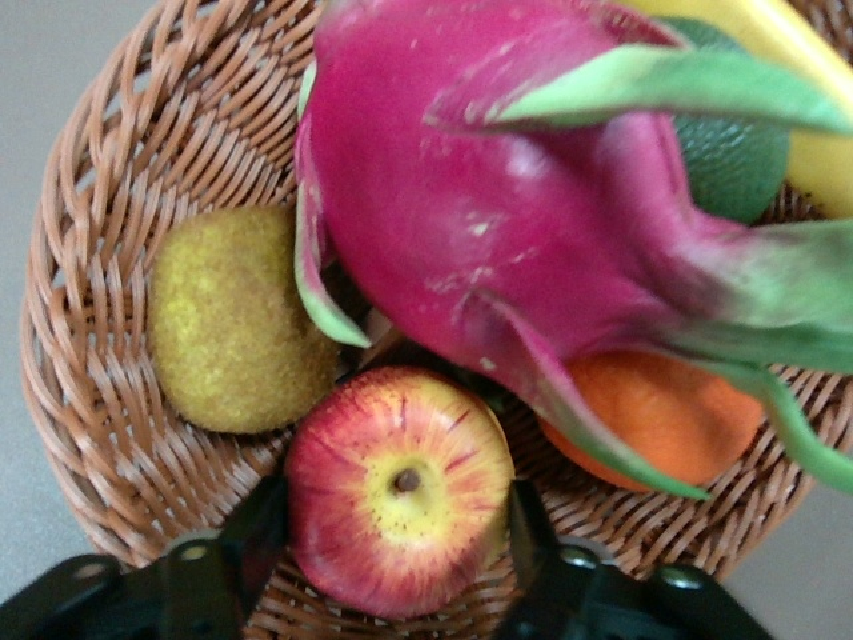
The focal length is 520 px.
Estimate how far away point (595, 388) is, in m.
0.153
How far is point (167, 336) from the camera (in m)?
0.137
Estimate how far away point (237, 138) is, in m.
0.168
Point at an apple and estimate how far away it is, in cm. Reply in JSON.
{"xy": [400, 488], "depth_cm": 14.4}
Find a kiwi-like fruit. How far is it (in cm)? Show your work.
Position in the image: (235, 320)
Opposite edges: (197, 215), (272, 430)
Span in pixels = sqrt((272 - 197)**2 + (430 - 215)**2) = 228 px
True span ~ 6.5 cm
Depth = focal length * true span / span in pixels = 520 * 6.5 / 228 = 14.8 cm
